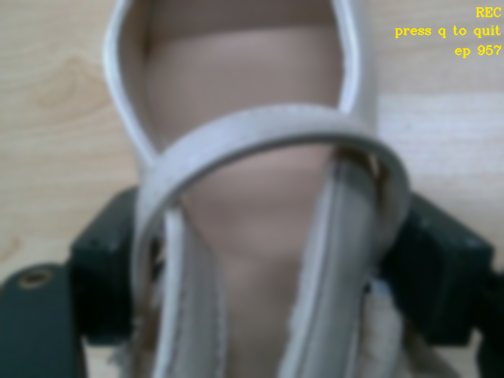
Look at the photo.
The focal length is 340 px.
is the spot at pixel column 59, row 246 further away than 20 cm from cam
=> no
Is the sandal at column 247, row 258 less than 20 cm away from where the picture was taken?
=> yes
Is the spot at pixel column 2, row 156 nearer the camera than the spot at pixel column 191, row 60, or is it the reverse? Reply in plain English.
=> Between the spot at pixel column 2, row 156 and the spot at pixel column 191, row 60, the lens is nearest to the spot at pixel column 191, row 60.
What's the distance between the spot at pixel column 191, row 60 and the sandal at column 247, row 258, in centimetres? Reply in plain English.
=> The direct distance between the spot at pixel column 191, row 60 and the sandal at column 247, row 258 works out to 6.5 cm.
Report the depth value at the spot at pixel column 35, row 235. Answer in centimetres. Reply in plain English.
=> In camera coordinates, the spot at pixel column 35, row 235 has a depth of 13.9 cm.
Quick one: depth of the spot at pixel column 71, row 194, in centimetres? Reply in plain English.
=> The camera's distance to the spot at pixel column 71, row 194 comes out to 13.7 cm.
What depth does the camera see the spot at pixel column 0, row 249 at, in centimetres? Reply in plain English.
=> The spot at pixel column 0, row 249 appears at a camera distance of 14.3 cm.
